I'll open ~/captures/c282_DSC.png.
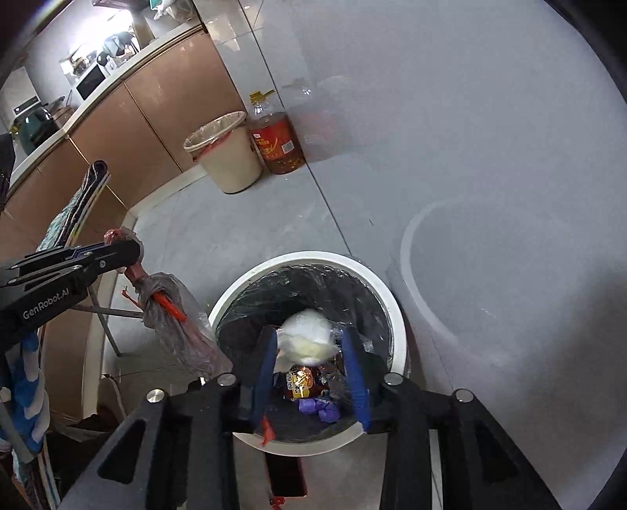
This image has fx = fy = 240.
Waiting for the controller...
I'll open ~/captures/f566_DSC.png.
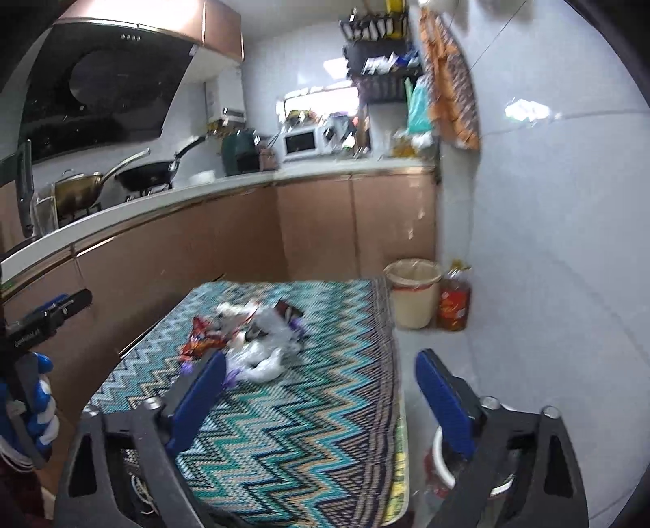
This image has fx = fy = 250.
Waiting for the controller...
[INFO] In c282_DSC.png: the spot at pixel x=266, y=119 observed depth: 74.1cm.
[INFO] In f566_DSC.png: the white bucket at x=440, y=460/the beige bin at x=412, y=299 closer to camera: The white bucket.
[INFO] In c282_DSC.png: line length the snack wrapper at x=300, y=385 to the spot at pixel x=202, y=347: 22.1cm.
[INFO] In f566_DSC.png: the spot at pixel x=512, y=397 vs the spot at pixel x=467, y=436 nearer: The spot at pixel x=467, y=436.
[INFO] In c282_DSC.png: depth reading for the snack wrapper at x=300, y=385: 32.9cm.
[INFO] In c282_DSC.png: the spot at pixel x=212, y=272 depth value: 73.5cm.
